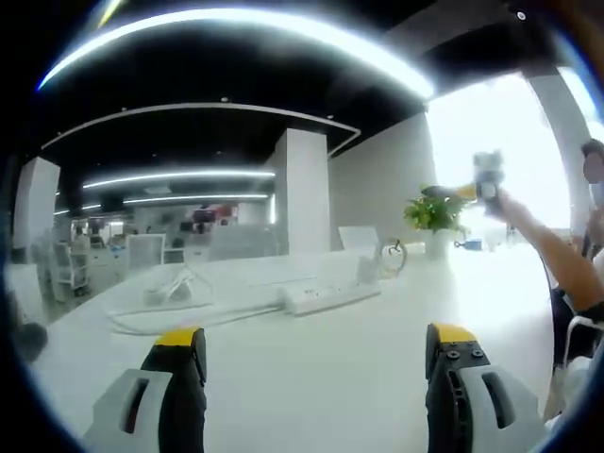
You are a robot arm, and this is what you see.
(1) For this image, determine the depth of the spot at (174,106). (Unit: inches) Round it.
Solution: Approximately 69 inches
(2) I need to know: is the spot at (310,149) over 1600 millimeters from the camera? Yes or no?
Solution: Yes
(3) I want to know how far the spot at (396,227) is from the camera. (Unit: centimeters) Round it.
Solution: Approximately 269 centimeters
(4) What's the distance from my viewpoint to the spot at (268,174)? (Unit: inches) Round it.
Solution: Approximately 173 inches
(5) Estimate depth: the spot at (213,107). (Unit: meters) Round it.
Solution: Approximately 2.02 meters
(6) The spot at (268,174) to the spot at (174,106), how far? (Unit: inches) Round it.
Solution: Approximately 110 inches
